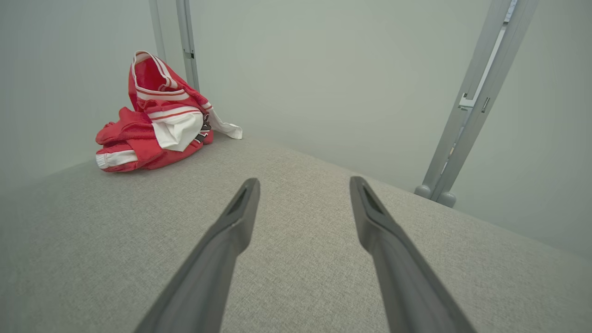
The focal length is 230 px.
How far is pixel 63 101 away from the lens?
26.75 inches

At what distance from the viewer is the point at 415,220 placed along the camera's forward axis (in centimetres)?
31.9

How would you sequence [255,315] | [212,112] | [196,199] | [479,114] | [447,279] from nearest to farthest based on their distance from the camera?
1. [255,315]
2. [447,279]
3. [196,199]
4. [212,112]
5. [479,114]

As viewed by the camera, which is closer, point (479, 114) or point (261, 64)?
point (479, 114)

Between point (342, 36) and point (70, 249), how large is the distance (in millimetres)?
696

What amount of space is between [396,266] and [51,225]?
0.401m

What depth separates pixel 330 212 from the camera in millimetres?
314

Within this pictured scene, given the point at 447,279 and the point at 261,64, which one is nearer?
the point at 447,279

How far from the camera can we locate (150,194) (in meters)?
0.331

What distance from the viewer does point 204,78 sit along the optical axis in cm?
97.6

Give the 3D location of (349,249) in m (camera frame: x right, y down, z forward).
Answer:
(0.062, 0.096, 0.260)

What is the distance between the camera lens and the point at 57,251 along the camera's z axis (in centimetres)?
24.5

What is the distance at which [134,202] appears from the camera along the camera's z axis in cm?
31.4

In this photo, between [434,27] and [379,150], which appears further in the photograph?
[379,150]

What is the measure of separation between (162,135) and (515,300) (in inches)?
20.01

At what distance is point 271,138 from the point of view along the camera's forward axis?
898mm

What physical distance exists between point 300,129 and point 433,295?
77.1cm

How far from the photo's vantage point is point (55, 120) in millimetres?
677

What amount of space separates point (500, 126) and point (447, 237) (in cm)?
39.6

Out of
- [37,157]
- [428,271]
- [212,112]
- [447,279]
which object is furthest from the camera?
[37,157]

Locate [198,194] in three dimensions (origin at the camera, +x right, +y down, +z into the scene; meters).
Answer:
(-0.141, 0.041, 0.333)

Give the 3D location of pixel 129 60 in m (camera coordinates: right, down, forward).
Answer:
(-0.581, -0.369, 0.783)

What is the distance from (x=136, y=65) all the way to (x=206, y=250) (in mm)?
433
